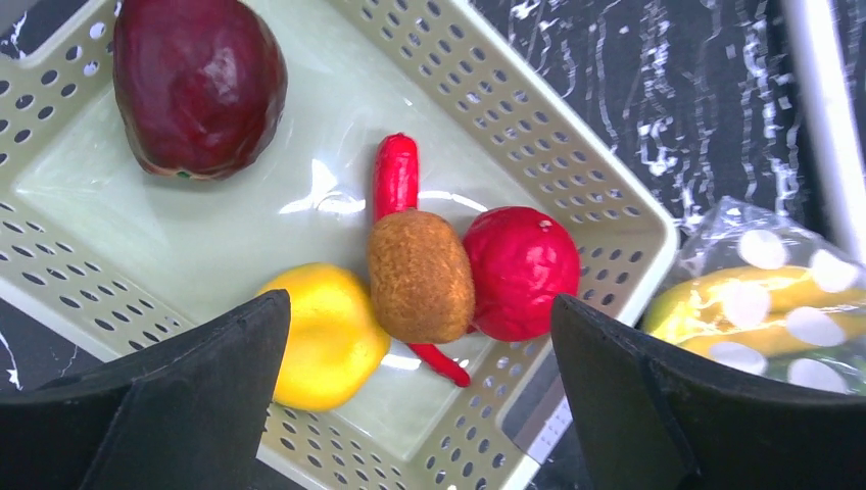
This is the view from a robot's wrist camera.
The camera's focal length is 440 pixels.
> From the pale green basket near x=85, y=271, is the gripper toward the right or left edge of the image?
right
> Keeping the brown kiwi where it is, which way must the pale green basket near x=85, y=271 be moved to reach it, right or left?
right
